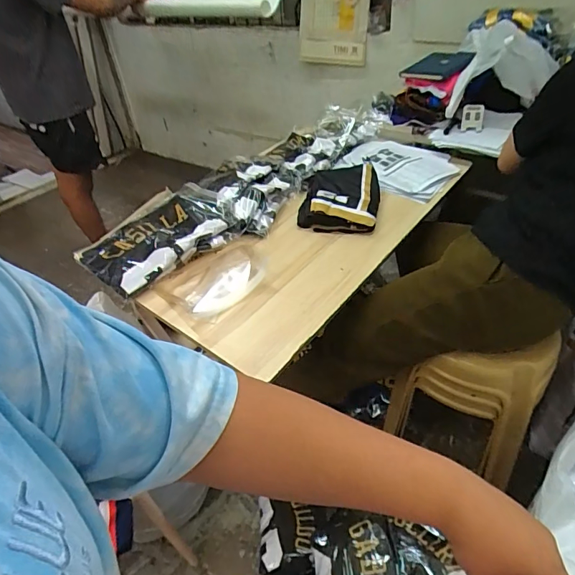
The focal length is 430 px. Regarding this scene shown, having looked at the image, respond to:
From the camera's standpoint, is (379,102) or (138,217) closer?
(138,217)

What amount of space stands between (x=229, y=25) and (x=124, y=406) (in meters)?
2.379

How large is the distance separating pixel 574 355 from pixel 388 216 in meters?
0.585

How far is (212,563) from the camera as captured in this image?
44.21 inches

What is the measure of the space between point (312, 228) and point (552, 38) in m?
1.007

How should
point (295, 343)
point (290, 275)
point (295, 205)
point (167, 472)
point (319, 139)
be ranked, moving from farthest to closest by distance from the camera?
point (319, 139) > point (295, 205) > point (290, 275) > point (295, 343) > point (167, 472)

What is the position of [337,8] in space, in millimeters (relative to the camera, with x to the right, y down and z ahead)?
(201, -1125, 1719)

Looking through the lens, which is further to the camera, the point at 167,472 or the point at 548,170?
the point at 548,170

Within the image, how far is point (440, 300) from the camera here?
0.863 meters

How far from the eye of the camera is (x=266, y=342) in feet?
2.719

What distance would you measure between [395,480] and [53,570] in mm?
224

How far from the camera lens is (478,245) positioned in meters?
0.911

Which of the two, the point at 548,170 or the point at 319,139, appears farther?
the point at 319,139

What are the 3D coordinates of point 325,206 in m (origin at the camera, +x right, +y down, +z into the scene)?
(0.096, -0.203, 1.066)

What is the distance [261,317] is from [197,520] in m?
0.720

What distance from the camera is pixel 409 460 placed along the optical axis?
32.2 cm

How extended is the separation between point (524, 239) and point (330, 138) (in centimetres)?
66.7

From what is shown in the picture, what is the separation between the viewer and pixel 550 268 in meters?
0.822

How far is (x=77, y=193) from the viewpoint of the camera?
186.2cm

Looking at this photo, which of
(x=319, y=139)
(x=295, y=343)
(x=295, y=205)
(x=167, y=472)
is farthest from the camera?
(x=319, y=139)

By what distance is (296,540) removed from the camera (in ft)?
3.399

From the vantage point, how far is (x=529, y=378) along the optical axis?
89.0cm

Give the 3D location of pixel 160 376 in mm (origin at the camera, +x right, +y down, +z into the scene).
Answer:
(-86, 60, 289)
